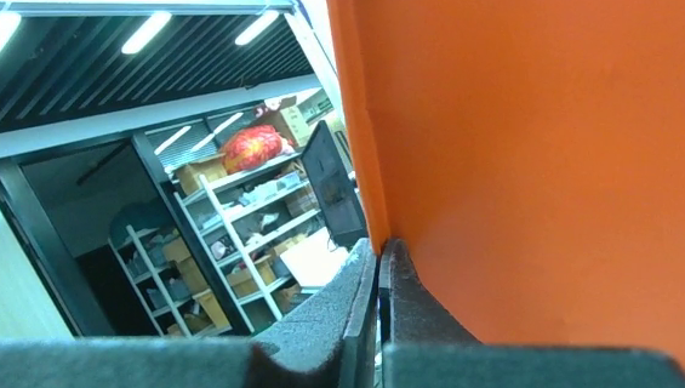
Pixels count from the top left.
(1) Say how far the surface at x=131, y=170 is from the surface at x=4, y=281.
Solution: Around 117 centimeters.
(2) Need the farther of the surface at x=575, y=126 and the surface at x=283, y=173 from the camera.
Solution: The surface at x=283, y=173.
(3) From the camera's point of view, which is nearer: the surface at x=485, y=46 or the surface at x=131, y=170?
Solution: The surface at x=485, y=46.
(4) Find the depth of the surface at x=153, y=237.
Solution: Around 441 centimeters.
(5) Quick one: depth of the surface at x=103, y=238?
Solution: Around 436 centimeters.
